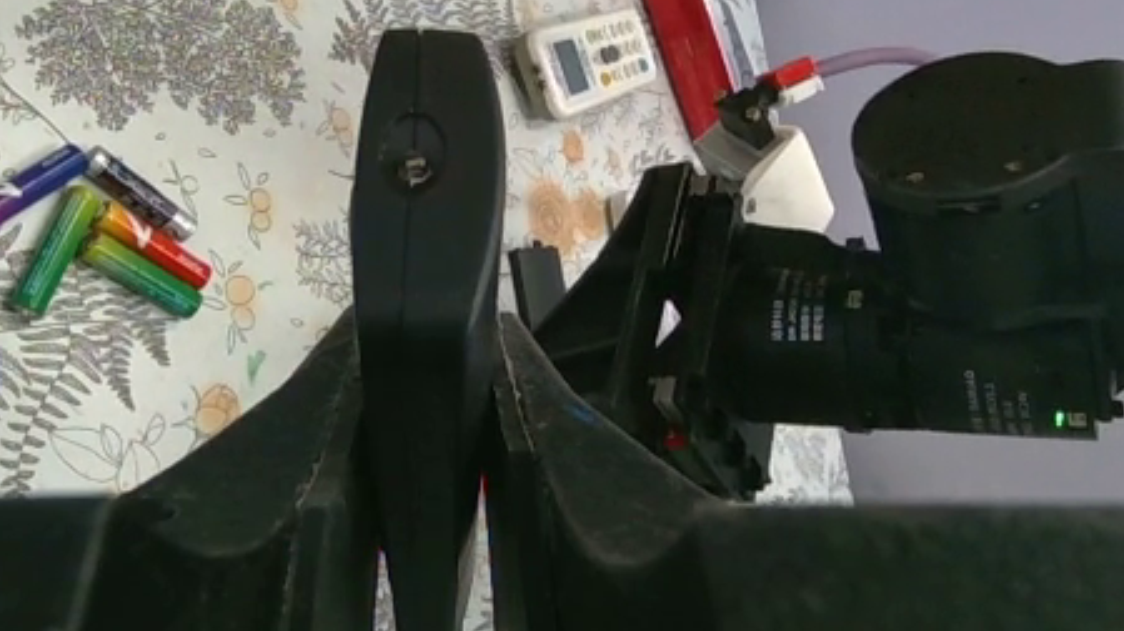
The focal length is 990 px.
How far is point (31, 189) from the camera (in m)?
0.290
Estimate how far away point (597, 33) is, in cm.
55.6
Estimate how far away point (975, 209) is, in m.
0.241
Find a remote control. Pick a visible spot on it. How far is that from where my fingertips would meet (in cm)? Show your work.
Where the fingertips would meet: pixel (434, 328), depth ~ 14.9 cm
Remote control: pixel (582, 63), depth ~ 53.6 cm
Forward = object depth - fingertip depth = 53.6 - 14.9 = 38.7 cm
Right of the fingertips ~ 7.7 cm
Down from the fingertips ~ -9.7 cm
Distance = sqrt(forward**2 + right**2 + down**2) = sqrt(38.7**2 + 7.7**2 + (-9.7)**2) = 40.6 cm
